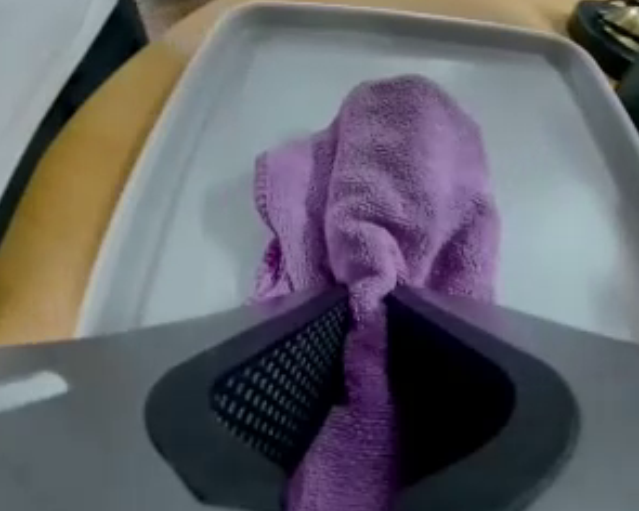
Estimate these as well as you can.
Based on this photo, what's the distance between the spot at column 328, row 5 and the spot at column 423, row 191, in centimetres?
16.5 centimetres
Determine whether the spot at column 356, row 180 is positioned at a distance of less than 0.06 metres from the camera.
No
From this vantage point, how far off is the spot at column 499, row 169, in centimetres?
16.5 centimetres
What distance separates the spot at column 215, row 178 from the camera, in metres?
0.168 metres
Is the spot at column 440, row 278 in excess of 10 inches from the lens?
No
